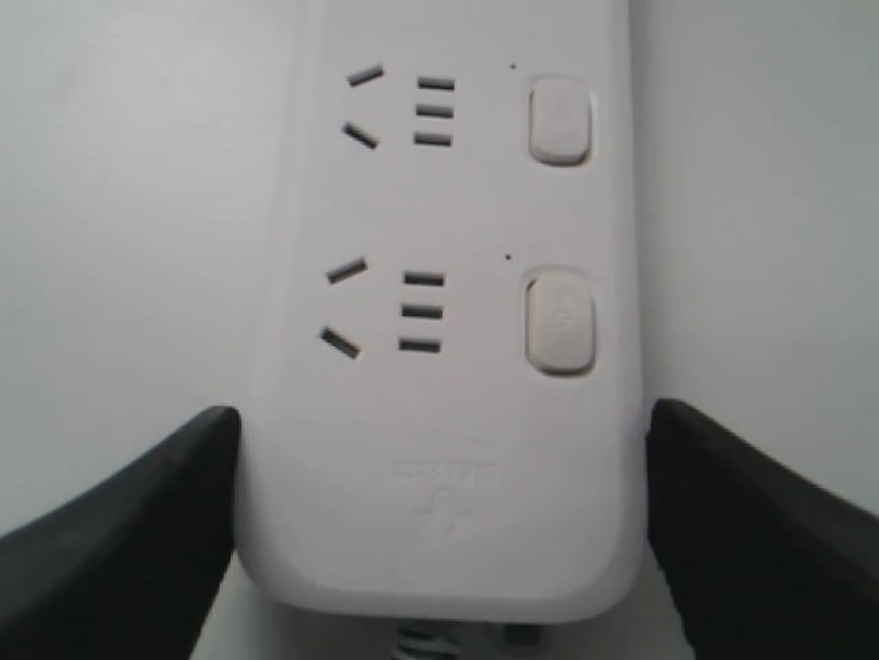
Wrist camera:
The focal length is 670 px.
<question>From the tips of the fingers, how far is it to the power strip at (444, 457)? Measure in cm.</question>
<answer>1.1 cm</answer>
